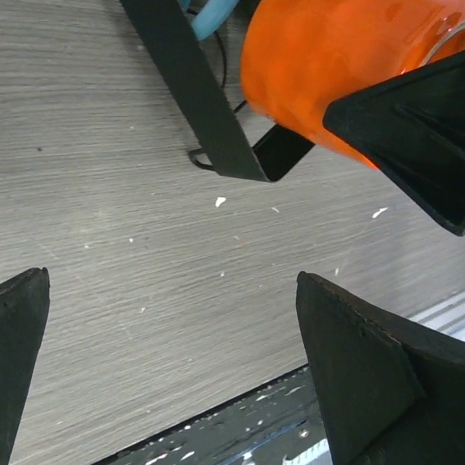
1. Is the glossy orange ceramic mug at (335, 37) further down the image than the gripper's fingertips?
No.
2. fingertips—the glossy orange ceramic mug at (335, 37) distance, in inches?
Something like 5.3 in.
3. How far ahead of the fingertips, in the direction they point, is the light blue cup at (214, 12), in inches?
Approx. 5.4 in.
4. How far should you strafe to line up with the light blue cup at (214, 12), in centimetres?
2.1 cm to the right.
